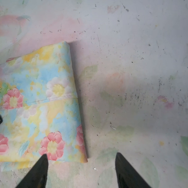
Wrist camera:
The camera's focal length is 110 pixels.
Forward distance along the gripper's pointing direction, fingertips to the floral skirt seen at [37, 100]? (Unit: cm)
Around 12.4 centimetres forward.
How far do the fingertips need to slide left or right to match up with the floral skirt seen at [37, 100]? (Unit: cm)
Roughly 8.1 centimetres left.
